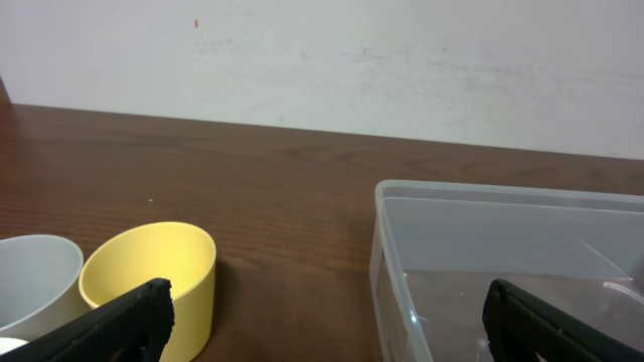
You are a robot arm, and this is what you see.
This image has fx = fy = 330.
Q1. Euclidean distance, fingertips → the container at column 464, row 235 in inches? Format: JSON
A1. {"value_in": 10.0}

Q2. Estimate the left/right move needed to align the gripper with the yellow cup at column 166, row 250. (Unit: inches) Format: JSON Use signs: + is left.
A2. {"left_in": 4.6}

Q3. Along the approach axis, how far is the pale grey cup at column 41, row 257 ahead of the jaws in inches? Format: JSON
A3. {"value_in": 4.0}

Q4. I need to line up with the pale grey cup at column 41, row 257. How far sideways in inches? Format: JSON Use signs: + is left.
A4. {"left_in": 7.4}

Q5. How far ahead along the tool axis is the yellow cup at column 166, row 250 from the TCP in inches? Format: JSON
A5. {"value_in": 4.8}

